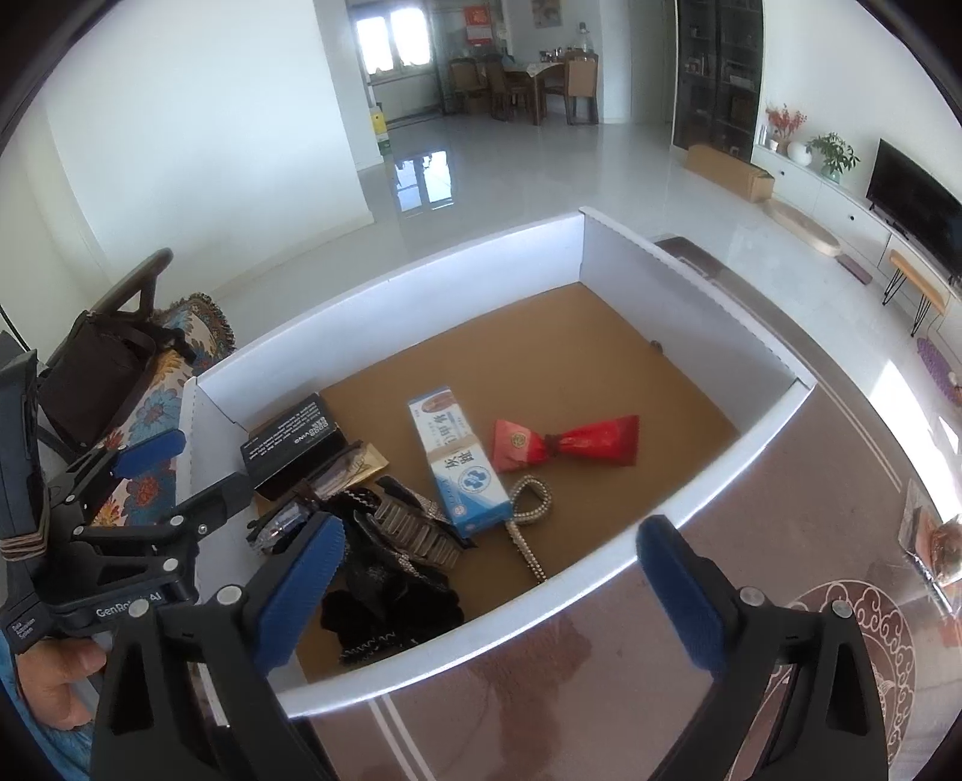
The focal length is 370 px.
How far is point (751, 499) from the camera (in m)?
0.268
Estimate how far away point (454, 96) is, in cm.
340.8
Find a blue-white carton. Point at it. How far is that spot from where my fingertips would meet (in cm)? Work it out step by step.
Where the fingertips would meet: at (491, 512), depth ~ 12.9 cm
Blue-white carton: at (459, 469), depth ~ 28.1 cm
Forward = object depth - fingertip depth = 28.1 - 12.9 = 15.2 cm
Right of the fingertips ~ -2.3 cm
Down from the fingertips ~ 0.8 cm
Total distance = sqrt(forward**2 + right**2 + down**2) = sqrt(15.2**2 + (-2.3)**2 + 0.8**2) = 15.4 cm
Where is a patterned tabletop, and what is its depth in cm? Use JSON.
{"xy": [781, 540], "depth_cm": 23.8}
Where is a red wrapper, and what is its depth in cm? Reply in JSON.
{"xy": [565, 448], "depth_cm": 31.1}
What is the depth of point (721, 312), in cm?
27.3
